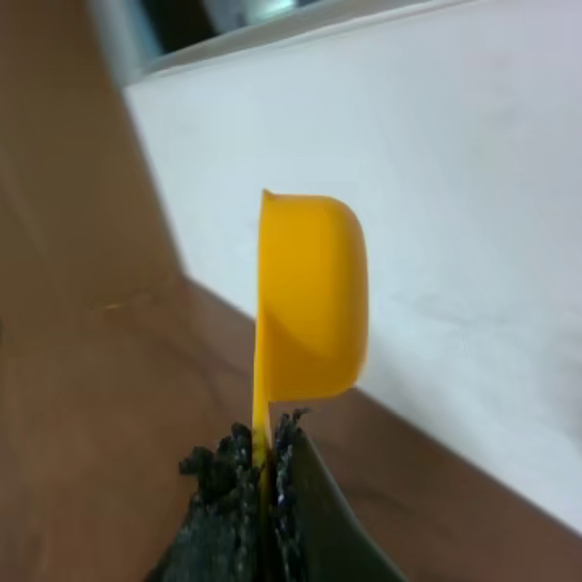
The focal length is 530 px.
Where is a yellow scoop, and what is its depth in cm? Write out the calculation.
Pixel: (312, 277)
Edges: (257, 328), (365, 332)
Span in pixels = sqrt((365 - 257)**2 + (332 - 328)**2) = 108 px
Real span ~ 2.1 cm
Depth = focal length * real span / span in pixels = 530 * 2.1 / 108 = 10.3 cm
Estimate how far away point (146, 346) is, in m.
0.782
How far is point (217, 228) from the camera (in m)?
0.747
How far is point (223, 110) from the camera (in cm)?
58.6
